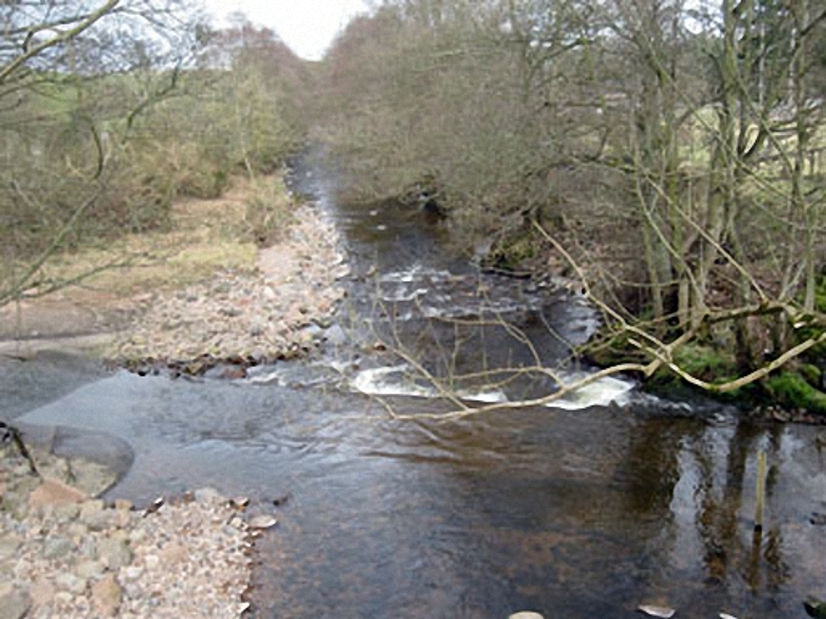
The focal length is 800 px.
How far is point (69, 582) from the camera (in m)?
8.031
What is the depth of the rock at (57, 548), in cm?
853.1
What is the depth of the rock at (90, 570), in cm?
832.8
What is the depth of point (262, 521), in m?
9.727
